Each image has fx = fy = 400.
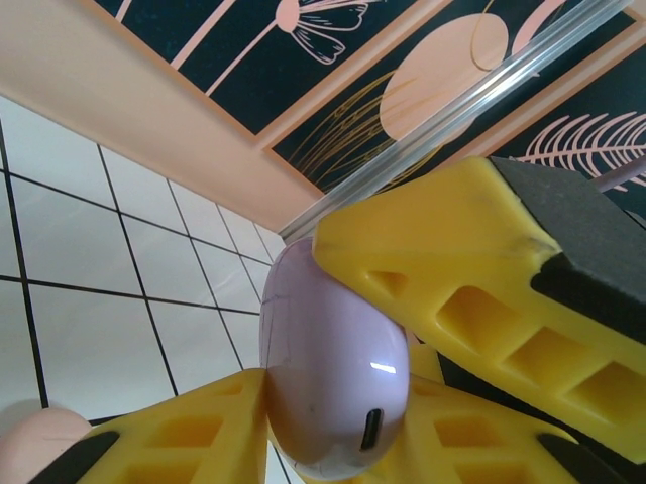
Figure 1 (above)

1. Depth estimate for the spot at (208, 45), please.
17.3 in
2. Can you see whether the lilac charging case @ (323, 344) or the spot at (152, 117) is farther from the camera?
The spot at (152, 117)
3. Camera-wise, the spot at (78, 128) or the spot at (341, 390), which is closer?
The spot at (341, 390)
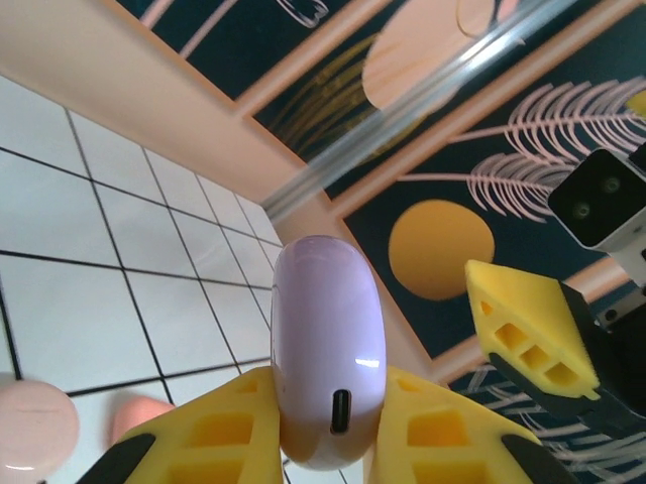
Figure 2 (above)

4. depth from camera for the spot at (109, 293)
12.2 in
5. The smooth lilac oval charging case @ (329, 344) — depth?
2.7 in
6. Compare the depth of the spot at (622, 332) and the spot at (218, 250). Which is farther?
The spot at (218, 250)
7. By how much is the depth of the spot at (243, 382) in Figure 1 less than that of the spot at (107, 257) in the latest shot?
9.8 in
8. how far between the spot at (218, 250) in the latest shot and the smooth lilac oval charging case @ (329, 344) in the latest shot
18.0 in
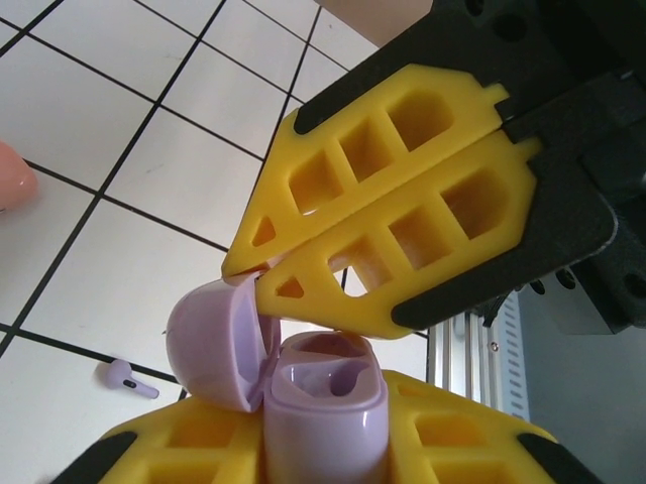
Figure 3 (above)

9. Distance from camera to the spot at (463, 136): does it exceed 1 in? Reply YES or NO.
YES
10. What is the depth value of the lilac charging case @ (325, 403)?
2.3 in
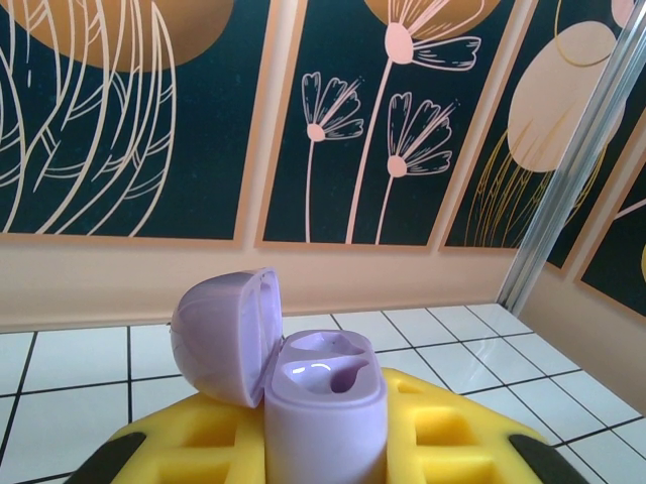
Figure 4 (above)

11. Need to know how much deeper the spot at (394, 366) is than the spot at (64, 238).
3.7 in
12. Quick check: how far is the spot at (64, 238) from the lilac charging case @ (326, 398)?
20.3 in
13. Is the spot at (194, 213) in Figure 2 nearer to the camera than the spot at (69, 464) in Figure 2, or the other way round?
The spot at (69, 464) in Figure 2
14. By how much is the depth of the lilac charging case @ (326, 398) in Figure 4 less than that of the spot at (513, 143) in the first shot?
25.5 in
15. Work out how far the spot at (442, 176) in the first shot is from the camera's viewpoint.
3.0 in
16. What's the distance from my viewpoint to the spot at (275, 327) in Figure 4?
3.3 in
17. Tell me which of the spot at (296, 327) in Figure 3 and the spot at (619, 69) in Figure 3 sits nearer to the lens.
The spot at (619, 69) in Figure 3
